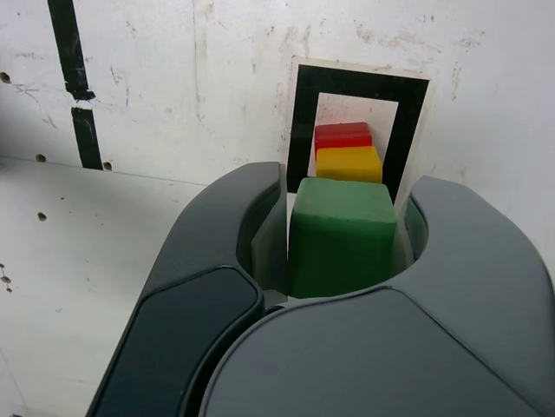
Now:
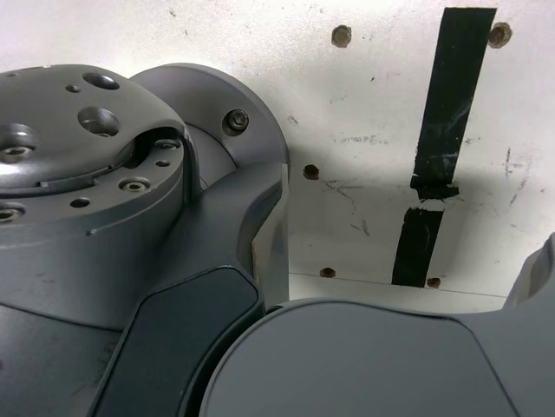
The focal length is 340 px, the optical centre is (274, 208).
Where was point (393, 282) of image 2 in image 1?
[83, 166]
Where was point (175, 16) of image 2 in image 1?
out of view
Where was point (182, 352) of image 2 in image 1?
on the gripper
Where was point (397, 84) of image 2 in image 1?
[34, 18]
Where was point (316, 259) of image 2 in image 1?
[30, 146]
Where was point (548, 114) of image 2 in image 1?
[121, 44]
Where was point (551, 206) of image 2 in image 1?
[148, 106]
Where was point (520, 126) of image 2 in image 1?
[110, 51]
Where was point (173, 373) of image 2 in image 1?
on the gripper
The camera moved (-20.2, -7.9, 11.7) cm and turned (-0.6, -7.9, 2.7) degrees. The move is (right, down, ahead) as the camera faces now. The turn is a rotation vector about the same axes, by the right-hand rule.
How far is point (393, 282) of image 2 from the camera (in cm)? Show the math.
Match in image 1: (83, 166)
Lens distortion: small
Without the rotation = (83, 166) rotated by (0.6, 7.9, -2.7) degrees = (139, 173)
Shift in x = 139 - 393 = -254 px
Pixels from centre = 139 - 274 = -135 px
Depth = (focal length · move right - pixels from centre · move ahead) / shift = (340 · (-20.2) - (-135) · 11.7) / (-254) = (-6868 - (-1579.5)) / (-254) = -5288.5 / (-254) = 20.8 cm
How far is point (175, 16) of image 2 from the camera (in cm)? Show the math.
Match in image 1: out of view, so can't triangulate
Depth ≈ 15.5 cm
